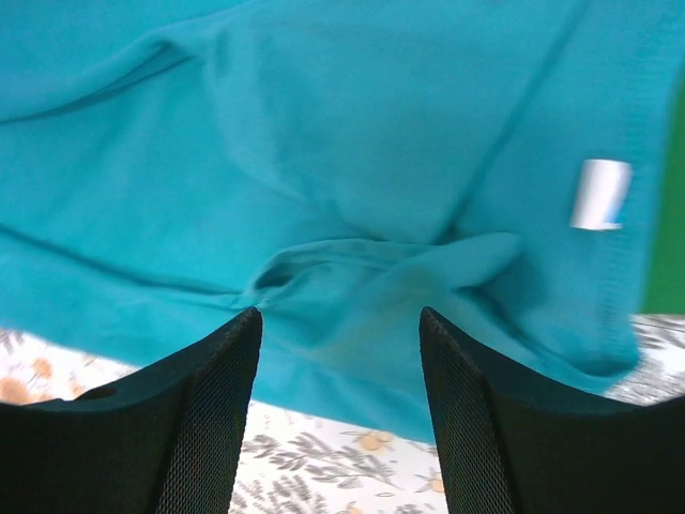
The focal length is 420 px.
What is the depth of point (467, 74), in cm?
17.1
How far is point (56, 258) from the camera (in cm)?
29.3
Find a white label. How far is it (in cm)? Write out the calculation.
Pixel: (599, 193)
Edge pixels: (594, 230), (609, 158)
Apparent span = √((609 − 594)² + (230 − 158)²) = 74 px
True span ≈ 2.8 cm
Distance from the camera = focal length × true span / apparent span = 420 × 2.8 / 74 = 15.9 cm
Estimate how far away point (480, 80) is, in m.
0.17
